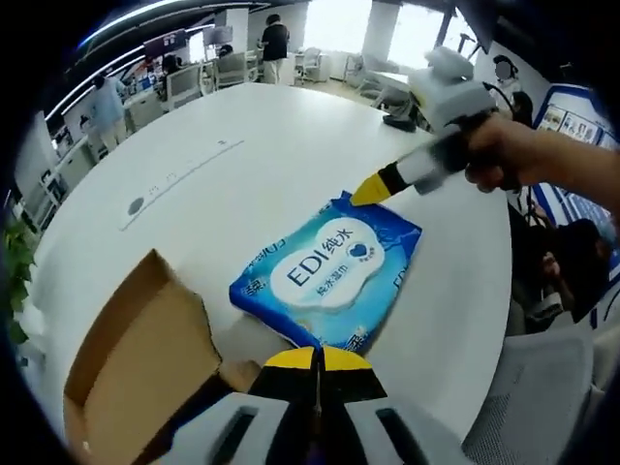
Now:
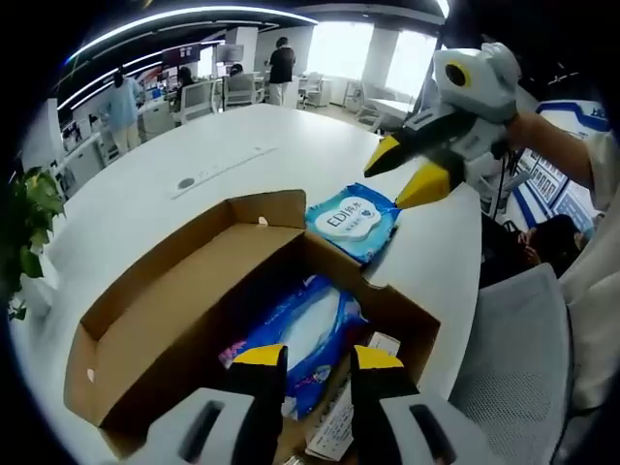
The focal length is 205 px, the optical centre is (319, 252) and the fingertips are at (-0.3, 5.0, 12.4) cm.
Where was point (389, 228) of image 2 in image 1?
[399, 275]
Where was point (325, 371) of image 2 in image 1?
out of view
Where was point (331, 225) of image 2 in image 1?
[294, 283]
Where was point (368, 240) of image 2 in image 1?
[358, 308]
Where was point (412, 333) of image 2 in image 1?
out of view
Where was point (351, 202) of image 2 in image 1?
[334, 231]
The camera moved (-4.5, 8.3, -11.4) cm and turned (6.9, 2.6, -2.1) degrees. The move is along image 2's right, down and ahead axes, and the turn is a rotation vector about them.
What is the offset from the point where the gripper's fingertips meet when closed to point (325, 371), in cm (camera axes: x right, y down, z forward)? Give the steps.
Match in image 1: out of view, so can't triangulate
Estimated depth ≈ 14.9 cm
Right of the camera ≈ 0.5 cm
Down from the camera ≈ 9.8 cm
From the fingertips = (right, down, depth) − fingertips = (0.5, 9.8, 14.9) − (-0.3, 5.0, 12.4) = (0.8, 4.8, 2.5) cm
If I closed now, would that point be between the fingertips? no
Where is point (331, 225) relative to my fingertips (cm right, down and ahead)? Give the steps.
Match in image 1: (294, 283)
Lens distortion: small
Corrected for the turn = (294, 283) rotated by (-6.9, -2.6, 2.1) degrees = (282, 308)
Disparity in y = 308 − 225 = 83 px
Pixels from centre = 308 − 252 = 56 px
Depth = (focal length × move down − pixels from centre × move ahead) / disparity = (205 × 8.3 − 56 × (-11.4)) / 83 = (1701.5 − (-638.4)) / 83 = 2339.9 / 83 = 28.2 cm
Right of the camera = (x − centre x) × depth / focal length = (331 − 319) × 28.2 / 205 = 1.7 cm
Down from the camera = (y − centre y) × depth / focal length = (225 − 252) × 28.2 / 205 = -3.7 cm
From the fingertips = (right, down, depth) − fingertips = (1.7, -3.7, 28.2) − (-0.3, 5.0, 12.4) = (2.0, -8.7, 15.8) cm
If I closed now, would that point be between the fingertips? no
